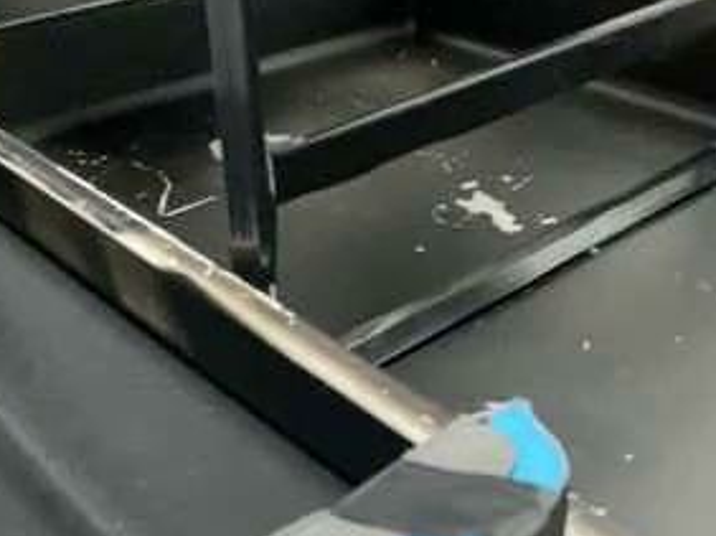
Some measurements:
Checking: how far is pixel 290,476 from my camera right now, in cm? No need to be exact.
28 cm
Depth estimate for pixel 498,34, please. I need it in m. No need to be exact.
0.55 m
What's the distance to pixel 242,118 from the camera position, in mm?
258 mm
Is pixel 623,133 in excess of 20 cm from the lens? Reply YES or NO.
YES
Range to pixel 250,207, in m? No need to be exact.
0.27 m
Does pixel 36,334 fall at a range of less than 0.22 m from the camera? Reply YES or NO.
NO
